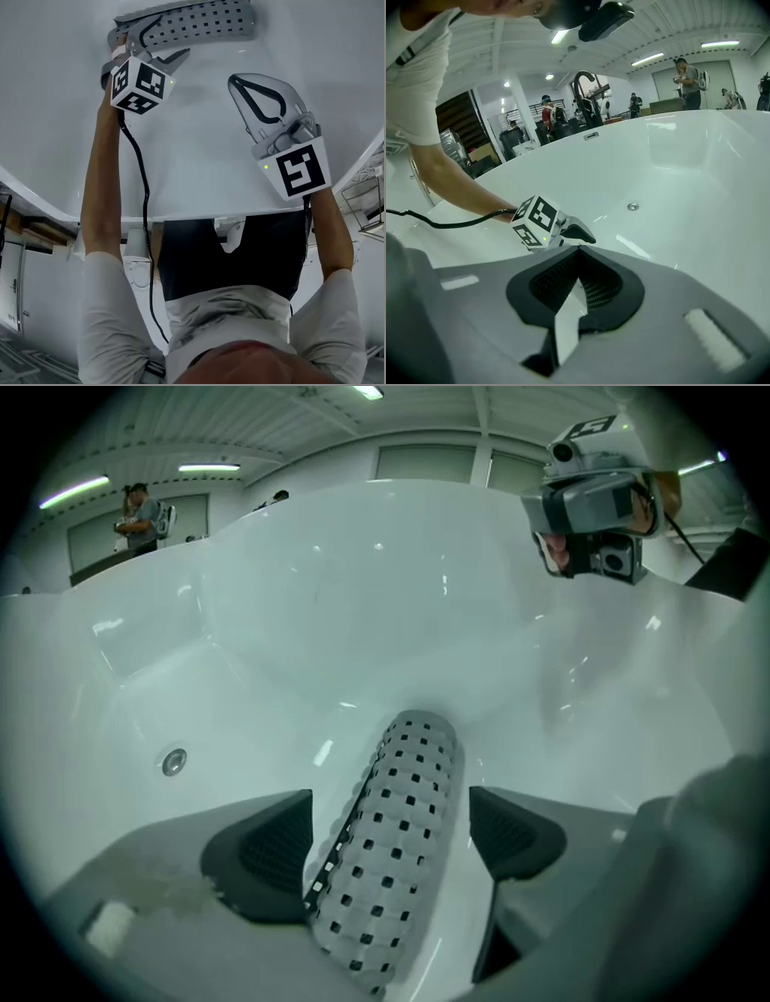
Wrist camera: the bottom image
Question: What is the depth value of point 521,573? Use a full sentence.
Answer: Point 521,573 has a depth from the camera of 221 mm.

